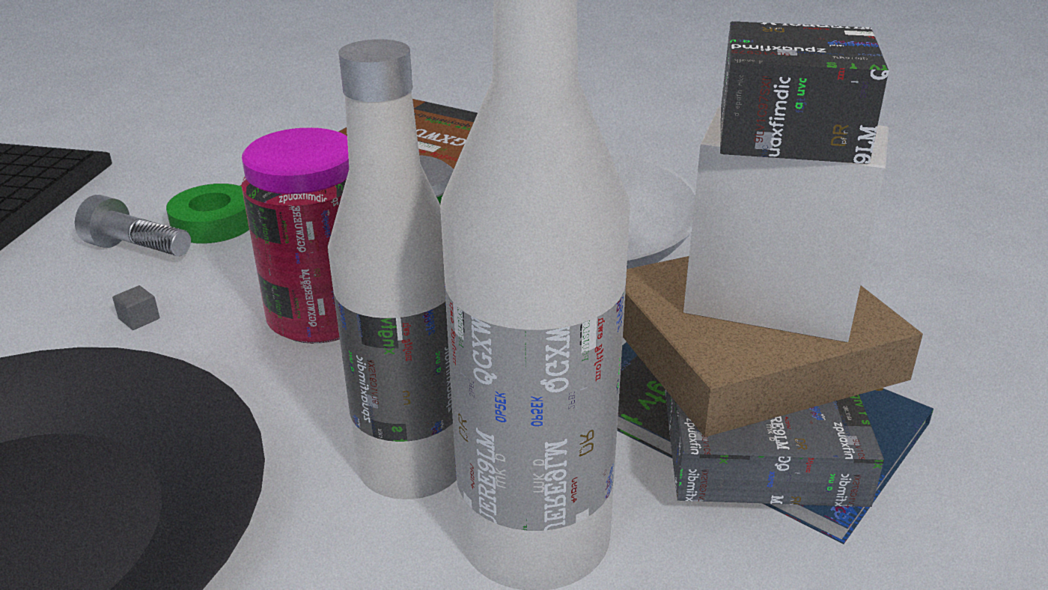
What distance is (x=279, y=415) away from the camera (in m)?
0.565

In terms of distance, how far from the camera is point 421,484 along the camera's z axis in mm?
502

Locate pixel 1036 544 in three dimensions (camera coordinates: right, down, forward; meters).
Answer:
(0.254, 0.124, 0.478)

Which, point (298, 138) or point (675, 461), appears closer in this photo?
point (675, 461)

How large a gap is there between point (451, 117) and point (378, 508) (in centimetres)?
49.8

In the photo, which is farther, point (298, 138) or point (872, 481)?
point (298, 138)

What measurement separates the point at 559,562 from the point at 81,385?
12.15 inches

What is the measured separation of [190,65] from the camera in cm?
107.6

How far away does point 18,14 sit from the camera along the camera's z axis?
124.3cm

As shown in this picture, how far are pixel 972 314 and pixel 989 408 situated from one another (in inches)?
4.02

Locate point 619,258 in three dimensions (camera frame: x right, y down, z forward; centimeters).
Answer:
(3.8, -1.4, 38.0)

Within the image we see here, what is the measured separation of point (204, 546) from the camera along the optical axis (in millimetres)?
457

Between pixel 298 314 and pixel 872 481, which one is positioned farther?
pixel 298 314

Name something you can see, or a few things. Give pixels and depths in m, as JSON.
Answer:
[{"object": "box", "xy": [781, 238], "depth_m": 0.473}]

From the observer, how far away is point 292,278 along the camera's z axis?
59.3 cm

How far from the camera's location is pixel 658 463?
529mm

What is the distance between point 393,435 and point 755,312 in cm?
19.6

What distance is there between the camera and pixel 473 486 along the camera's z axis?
0.436 metres
